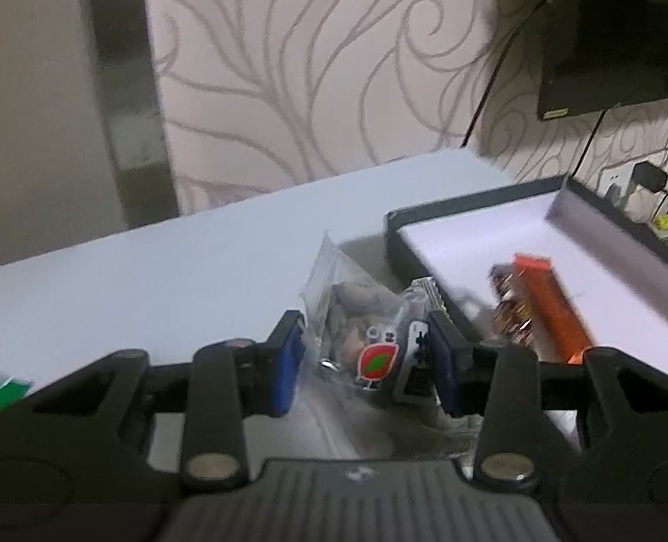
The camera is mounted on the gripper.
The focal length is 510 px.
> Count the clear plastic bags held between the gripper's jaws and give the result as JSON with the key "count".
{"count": 1}
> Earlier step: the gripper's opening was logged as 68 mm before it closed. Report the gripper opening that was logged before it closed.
The logged gripper opening was 68 mm.
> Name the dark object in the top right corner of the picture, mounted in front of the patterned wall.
A dark screen or monitor
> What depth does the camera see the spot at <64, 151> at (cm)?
41.3
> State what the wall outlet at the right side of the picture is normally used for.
It is used to supply electrical power to devices that are plugged into it.
